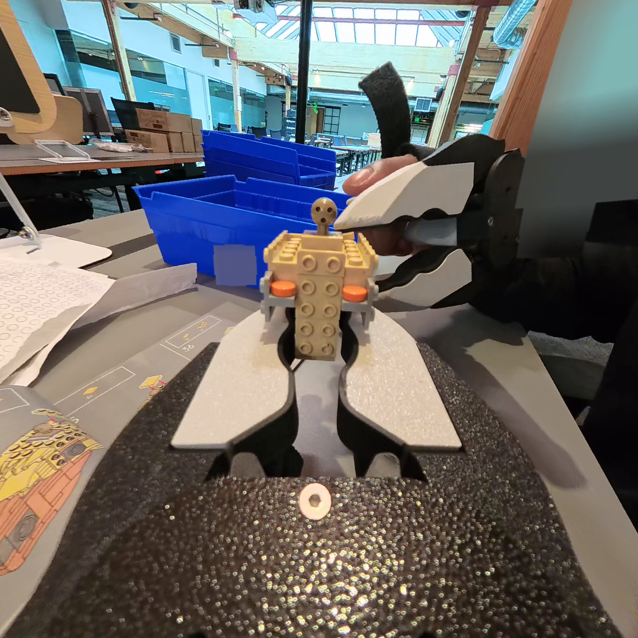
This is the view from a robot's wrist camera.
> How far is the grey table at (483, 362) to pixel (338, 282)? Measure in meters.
0.264
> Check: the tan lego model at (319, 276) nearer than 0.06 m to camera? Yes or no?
no
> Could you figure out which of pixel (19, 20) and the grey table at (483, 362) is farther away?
pixel (19, 20)
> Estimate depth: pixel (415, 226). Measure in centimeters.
19.1
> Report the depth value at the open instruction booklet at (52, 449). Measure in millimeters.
135
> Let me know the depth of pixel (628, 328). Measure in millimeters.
229
